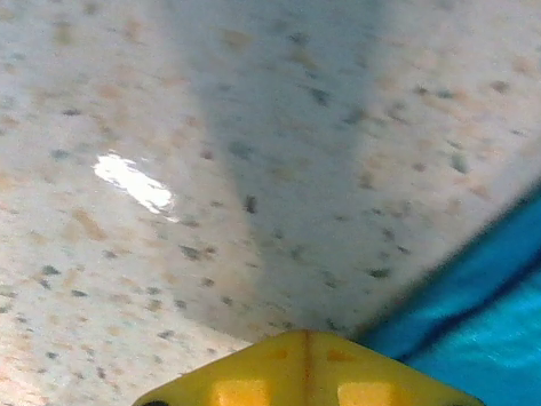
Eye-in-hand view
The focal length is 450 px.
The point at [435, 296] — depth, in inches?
3.4 inches.
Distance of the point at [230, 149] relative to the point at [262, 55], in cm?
1.7 centimeters.
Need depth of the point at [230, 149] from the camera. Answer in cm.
7.7 centimeters.
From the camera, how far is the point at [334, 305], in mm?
90 millimeters.
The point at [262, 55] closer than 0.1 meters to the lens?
Yes.
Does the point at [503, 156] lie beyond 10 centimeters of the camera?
No.
